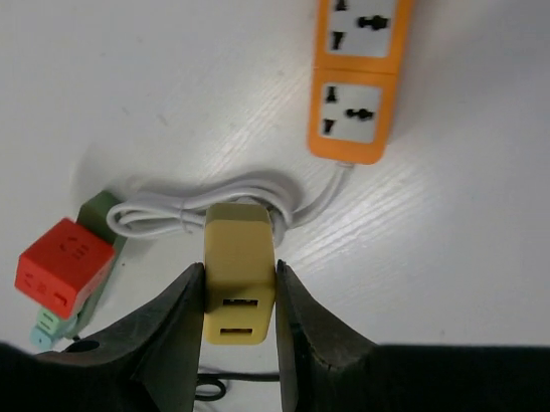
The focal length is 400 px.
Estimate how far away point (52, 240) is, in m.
0.35
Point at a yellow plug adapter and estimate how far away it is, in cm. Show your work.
Location: (238, 236)
Endpoints: (239, 203), (239, 345)
Size in the image = 345 − 203 = 142 px
Real size ≈ 5.8 cm
Distance = focal length × real size ÷ size in the image = 400 × 5.8 ÷ 142 = 16.3 cm
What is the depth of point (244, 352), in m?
0.43
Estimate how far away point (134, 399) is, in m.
0.06
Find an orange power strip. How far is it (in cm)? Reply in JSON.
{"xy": [352, 68], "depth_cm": 22.3}
